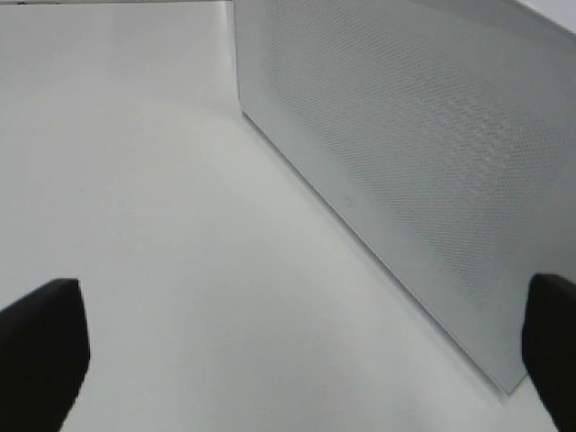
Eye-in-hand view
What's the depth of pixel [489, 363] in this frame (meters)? Close to 0.361 m.
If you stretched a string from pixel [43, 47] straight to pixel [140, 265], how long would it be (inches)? I get 12.3 in.
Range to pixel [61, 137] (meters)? Roughly 0.507 m from the viewpoint.
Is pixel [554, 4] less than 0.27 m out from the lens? yes
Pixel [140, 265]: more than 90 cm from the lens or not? no
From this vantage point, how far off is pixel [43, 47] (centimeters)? The camera is 58.9 cm from pixel [43, 47].
